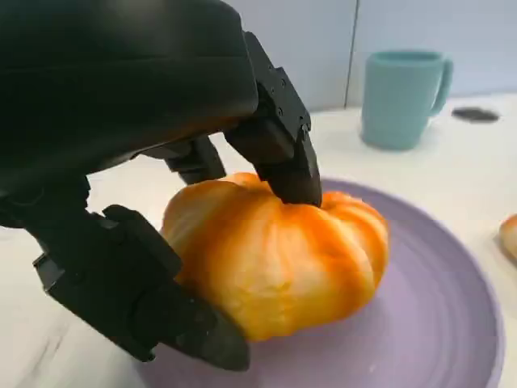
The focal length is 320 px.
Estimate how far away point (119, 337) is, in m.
0.083
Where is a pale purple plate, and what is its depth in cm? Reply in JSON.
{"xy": [430, 331], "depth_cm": 17.3}
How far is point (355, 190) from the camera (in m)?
0.258
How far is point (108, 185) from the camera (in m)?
0.342
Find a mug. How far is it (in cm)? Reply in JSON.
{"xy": [406, 82], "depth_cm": 30.8}
